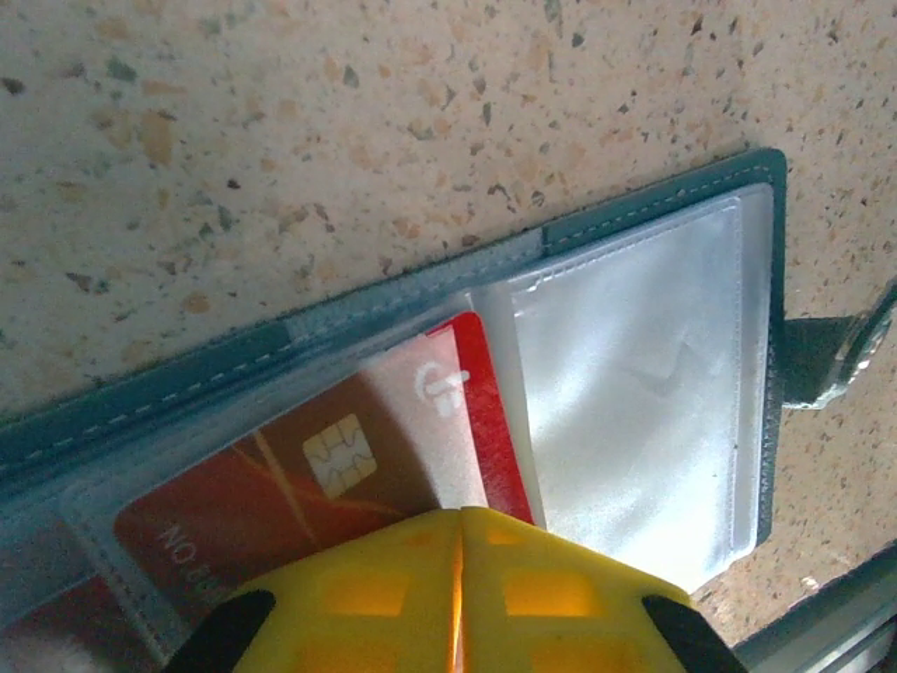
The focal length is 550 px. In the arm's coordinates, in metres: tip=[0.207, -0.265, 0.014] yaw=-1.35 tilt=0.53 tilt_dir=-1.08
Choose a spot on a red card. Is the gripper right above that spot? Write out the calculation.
Red card: at (323, 476)
Where the gripper would land: (436, 512)
Error right in the picture ≈ -0.022 m
Error up in the picture ≈ 0.018 m
Picture right, in the arm's axes = (cos(yaw), sin(yaw)) = (cos(-1.35), sin(-1.35)) = (0.219, -0.976)
Picture up, in the arm's axes = (-sin(yaw), cos(yaw)) = (0.976, 0.219)
Move = error right · picture right + error up · picture up = -0.022 · (0.219, -0.976) + 0.018 · (0.976, 0.219) = (0.013, 0.025) m
New position = tip + move = (0.207, -0.265) + (0.013, 0.025) = (0.220, -0.240) m
Length of the move = √(0.013² + 0.025²) = 0.028 m
Lined up (within 0.02 m)? 0.028 ≥ 0.02, so no
